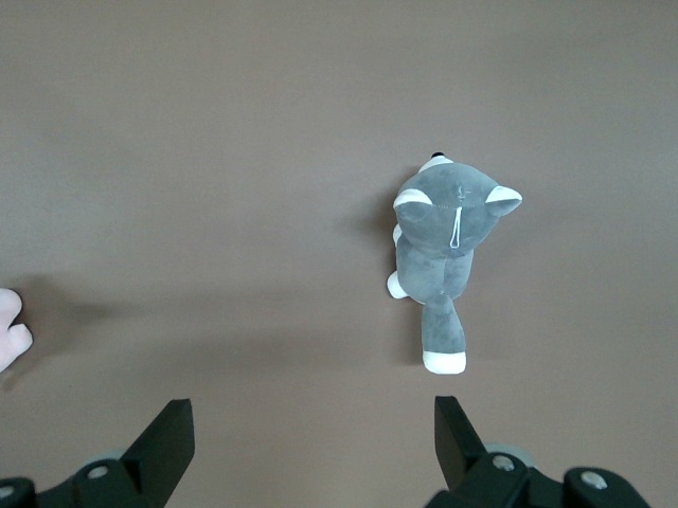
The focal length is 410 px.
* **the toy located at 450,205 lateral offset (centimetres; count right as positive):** 13.0
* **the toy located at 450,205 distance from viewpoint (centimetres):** 44.0
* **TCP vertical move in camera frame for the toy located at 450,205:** up
